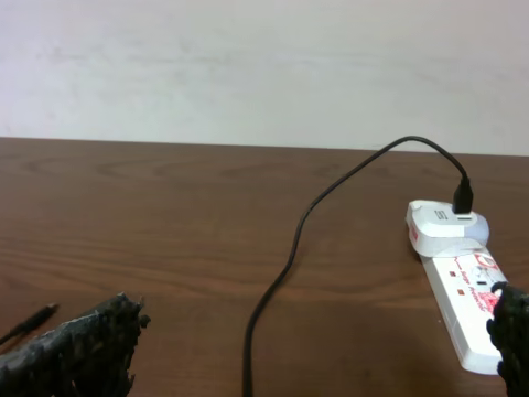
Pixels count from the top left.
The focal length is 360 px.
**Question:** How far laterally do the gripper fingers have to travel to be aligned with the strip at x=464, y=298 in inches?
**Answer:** 5 inches to the right

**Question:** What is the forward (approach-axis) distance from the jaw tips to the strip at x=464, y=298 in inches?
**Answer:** 6 inches

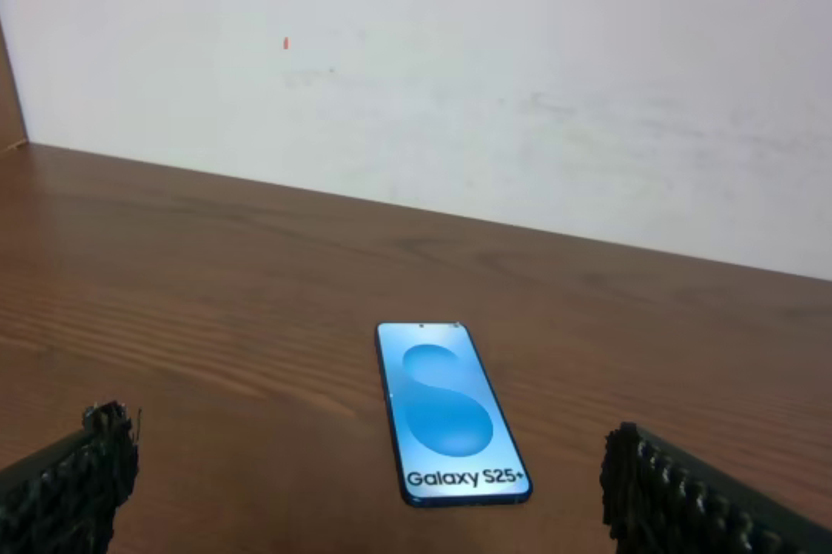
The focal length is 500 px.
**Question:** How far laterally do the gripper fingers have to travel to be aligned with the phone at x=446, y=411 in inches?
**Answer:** 2 inches to the right

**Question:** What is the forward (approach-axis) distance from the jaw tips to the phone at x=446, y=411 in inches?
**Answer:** 7 inches

